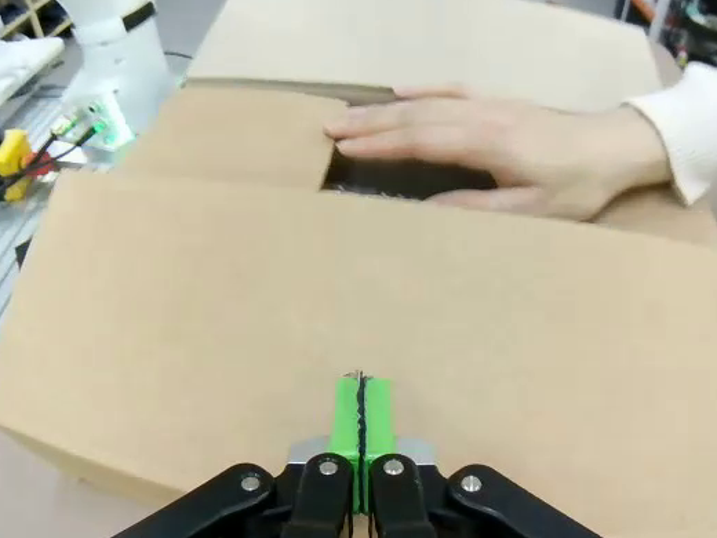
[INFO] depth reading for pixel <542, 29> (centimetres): 31.9
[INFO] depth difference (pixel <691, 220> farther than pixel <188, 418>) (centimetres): 9.1
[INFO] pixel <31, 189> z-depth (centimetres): 62.5
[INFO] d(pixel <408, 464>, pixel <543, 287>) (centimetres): 10.1
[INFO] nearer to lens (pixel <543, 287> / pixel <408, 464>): pixel <408, 464>
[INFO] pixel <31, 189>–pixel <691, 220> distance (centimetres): 78.2
